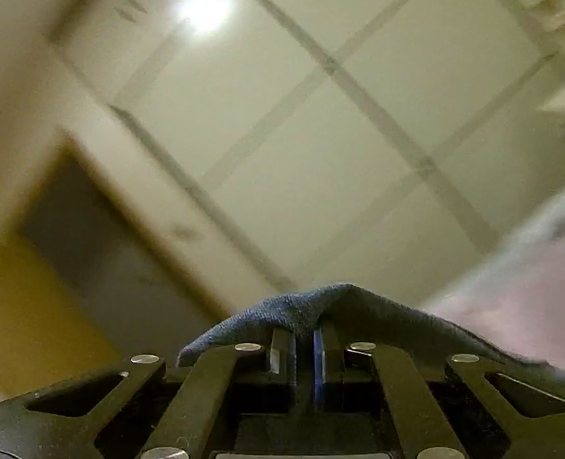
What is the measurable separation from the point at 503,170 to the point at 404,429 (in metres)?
2.14

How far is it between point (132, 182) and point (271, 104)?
891 mm

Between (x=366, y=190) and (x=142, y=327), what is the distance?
1.73 metres

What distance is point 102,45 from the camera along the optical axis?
229.4cm

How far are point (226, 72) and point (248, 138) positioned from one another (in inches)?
13.64

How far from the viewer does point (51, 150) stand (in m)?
2.53

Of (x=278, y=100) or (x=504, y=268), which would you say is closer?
(x=504, y=268)

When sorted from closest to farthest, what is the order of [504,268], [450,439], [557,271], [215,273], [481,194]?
[450,439] → [557,271] → [504,268] → [481,194] → [215,273]

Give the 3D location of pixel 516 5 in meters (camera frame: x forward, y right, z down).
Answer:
(1.746, 1.058, -1.015)

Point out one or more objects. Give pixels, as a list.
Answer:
- jeans [336, 310]

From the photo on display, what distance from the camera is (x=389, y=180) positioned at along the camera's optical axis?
2084mm

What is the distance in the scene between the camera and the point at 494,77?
1.86 meters

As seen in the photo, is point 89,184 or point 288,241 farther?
point 89,184

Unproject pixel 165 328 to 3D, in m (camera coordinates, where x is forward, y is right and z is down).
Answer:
(2.851, -0.743, 0.627)

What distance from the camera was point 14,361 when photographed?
2218 mm

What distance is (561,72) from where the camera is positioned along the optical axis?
174.4cm

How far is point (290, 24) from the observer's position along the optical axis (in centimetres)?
202.9

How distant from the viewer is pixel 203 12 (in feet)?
6.93
